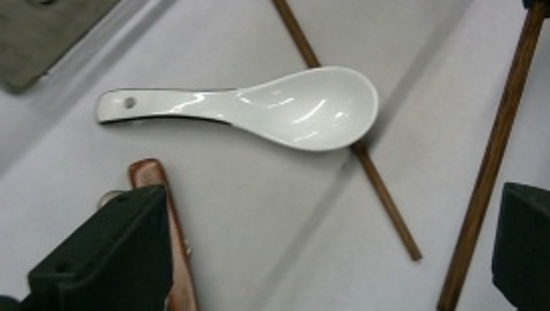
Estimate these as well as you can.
> Is the spot at <193, 147> out past 20in from the camera?
no
> Let me know the depth of the spot at <328, 235>. (in inches) No need to be exact. Leave out the unit.
8
> What is the distance between the camera and the spot at <179, 191> in inches? No need to be exact. Leave out the unit.
8
> how far is it the spot at <328, 235> to the spot at <466, 183>
(in inches) No need to be exact. Leave out the unit.
3
> depth from camera for the spot at <546, 145>
(in inches) No need to be exact. Leave out the unit.
8
